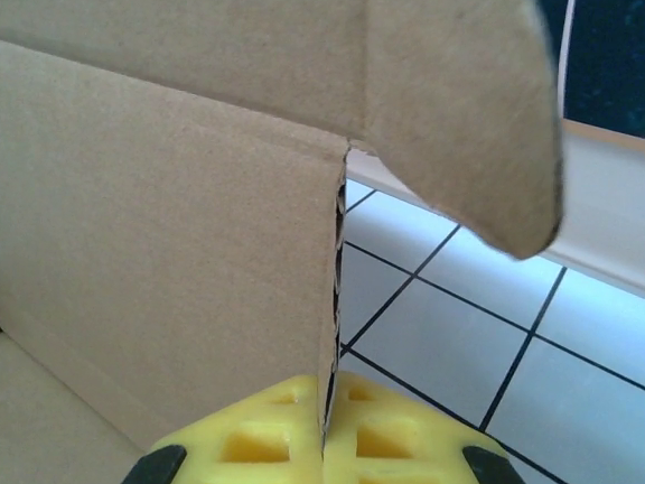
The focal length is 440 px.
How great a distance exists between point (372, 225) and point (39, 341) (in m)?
0.29

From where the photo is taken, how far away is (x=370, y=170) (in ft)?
1.72

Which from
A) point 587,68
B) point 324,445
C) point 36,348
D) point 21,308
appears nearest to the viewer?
point 324,445

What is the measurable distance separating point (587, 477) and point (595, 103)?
0.912 feet

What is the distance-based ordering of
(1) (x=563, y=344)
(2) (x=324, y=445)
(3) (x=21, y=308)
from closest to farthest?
(2) (x=324, y=445), (3) (x=21, y=308), (1) (x=563, y=344)

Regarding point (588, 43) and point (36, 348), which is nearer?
point (36, 348)

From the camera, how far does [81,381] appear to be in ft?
0.83

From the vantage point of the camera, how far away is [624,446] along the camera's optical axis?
0.27 metres

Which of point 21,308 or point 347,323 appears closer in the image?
point 21,308

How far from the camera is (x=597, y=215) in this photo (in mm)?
398

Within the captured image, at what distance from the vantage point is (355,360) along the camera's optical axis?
1.016ft

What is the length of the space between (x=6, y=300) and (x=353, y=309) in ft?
0.78

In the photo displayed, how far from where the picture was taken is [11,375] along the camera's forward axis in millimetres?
284

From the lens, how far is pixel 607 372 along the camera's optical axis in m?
0.31

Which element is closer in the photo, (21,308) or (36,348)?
(21,308)

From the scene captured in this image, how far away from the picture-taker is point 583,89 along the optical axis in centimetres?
36.0

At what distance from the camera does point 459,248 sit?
1.357ft

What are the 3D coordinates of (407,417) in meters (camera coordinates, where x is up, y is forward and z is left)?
(-0.028, 0.071, -0.014)

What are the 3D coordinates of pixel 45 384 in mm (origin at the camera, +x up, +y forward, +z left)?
(-92, 280, 179)

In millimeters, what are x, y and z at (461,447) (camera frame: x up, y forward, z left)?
(-29, 63, -20)

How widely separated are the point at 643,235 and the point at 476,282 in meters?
0.15

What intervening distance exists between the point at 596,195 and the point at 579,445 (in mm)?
223

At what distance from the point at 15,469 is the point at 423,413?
0.876 ft
